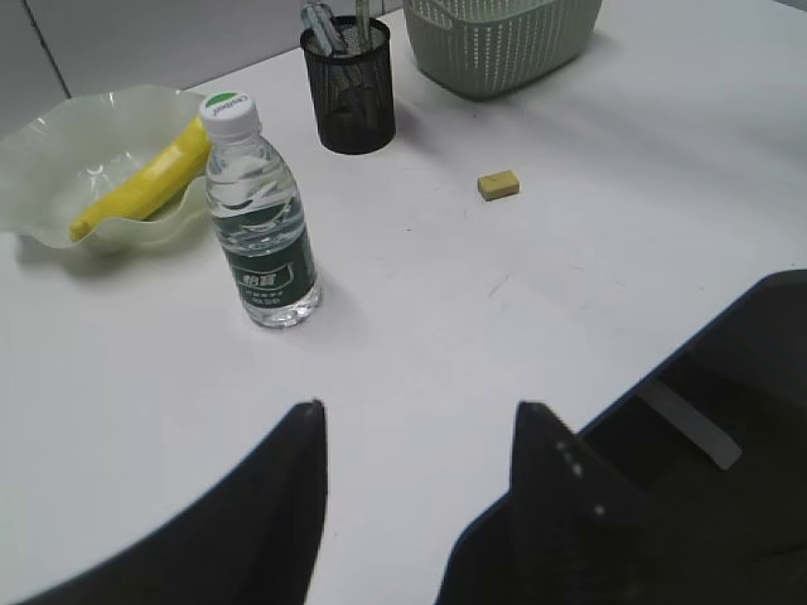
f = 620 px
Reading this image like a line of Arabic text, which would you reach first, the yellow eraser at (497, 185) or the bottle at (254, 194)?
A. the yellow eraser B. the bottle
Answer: A.
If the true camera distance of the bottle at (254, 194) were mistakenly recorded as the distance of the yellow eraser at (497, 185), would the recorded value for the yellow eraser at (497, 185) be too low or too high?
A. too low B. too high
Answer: A.
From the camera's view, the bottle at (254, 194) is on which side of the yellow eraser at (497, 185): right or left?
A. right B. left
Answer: B.
